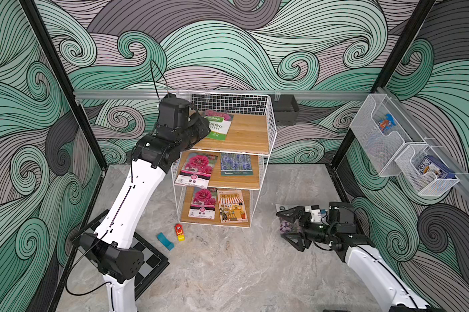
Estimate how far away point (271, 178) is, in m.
1.20
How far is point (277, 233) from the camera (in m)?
0.99
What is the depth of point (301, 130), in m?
1.13
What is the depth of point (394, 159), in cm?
75.4
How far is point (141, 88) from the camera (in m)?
0.97
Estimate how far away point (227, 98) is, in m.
0.79
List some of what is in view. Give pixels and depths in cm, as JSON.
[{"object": "blue red item in bin", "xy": [388, 122], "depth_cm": 84.1}, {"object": "blue packet in bin", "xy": [427, 163], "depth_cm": 68.7}, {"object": "black box on rail", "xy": [286, 109], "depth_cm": 97.5}, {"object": "teal toy block", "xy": [160, 236], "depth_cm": 97.7}, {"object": "red yellow toy car", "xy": [179, 228], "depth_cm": 97.8}]
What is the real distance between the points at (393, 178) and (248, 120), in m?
0.59
